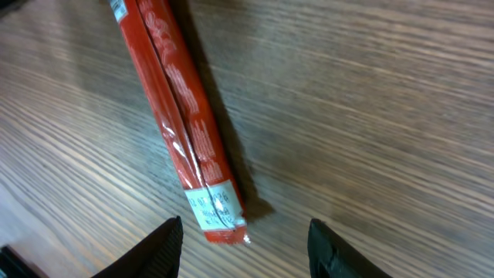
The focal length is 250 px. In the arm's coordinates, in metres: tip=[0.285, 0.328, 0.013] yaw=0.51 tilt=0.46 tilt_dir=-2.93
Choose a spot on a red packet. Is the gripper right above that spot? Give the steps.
Red packet: pixel (167, 72)
Spot straight below the gripper: (266, 200)
Gap right in the picture ≈ -0.040 m
Gap up in the picture ≈ 0.057 m
Picture right, in the arm's axes = (cos(yaw), sin(yaw)) = (cos(0.51), sin(0.51)) = (0.873, 0.488)
Picture up, in the arm's axes = (-sin(yaw), cos(yaw)) = (-0.488, 0.873)
Move = gap right × picture right + gap up × picture up = -0.040 × (0.873, 0.488) + 0.057 × (-0.488, 0.873) = (-0.063, 0.030) m
Target = tip + move = (0.285, 0.328) + (-0.063, 0.030) = (0.222, 0.358) m
Distance to move = √((-0.063)² + 0.030²) = 0.070 m
Lined up (within 0.02 m)? 0.070 ≥ 0.02, so no
